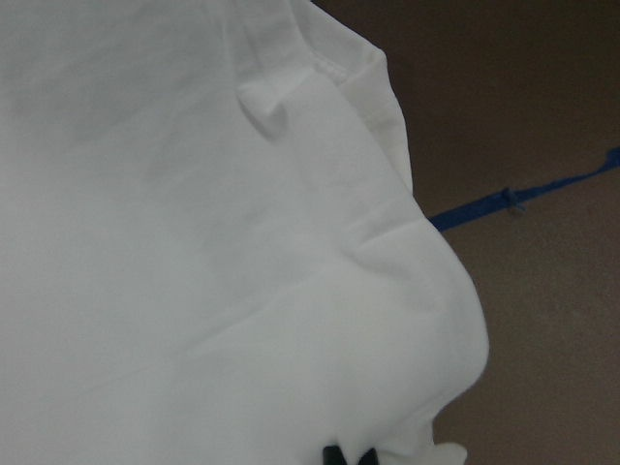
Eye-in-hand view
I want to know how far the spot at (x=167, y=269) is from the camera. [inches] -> In camera coordinates, the spot at (x=167, y=269) has a depth of 9.0 inches.
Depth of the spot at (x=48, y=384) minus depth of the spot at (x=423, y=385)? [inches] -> The distance from the camera to the spot at (x=48, y=384) minus the distance to the spot at (x=423, y=385) comes out to 3.1 inches.
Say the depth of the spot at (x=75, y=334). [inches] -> Looking through the camera, the spot at (x=75, y=334) is about 9.1 inches away.
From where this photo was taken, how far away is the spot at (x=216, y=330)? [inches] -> The camera is separated from the spot at (x=216, y=330) by 8.3 inches.
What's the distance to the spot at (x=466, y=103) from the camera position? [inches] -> The estimated depth of the spot at (x=466, y=103) from the camera is 9.0 inches.
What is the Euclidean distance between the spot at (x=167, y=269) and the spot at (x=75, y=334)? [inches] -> Straight-line distance, the spot at (x=167, y=269) to the spot at (x=75, y=334): 2.4 inches.
